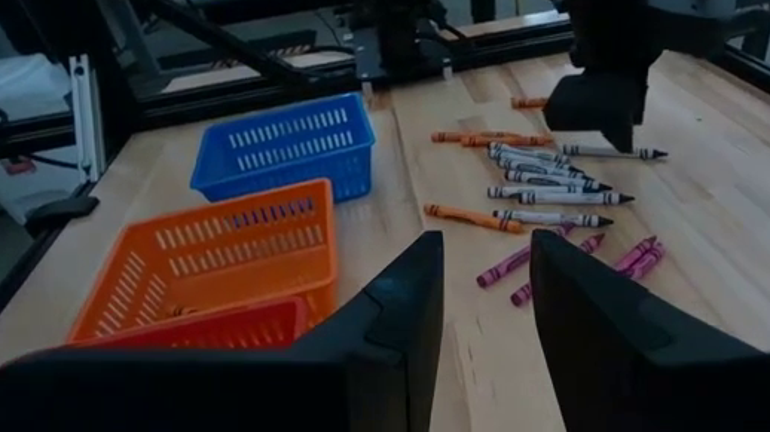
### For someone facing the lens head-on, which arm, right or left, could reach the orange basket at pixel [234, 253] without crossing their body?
right

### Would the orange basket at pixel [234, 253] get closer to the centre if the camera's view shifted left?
yes

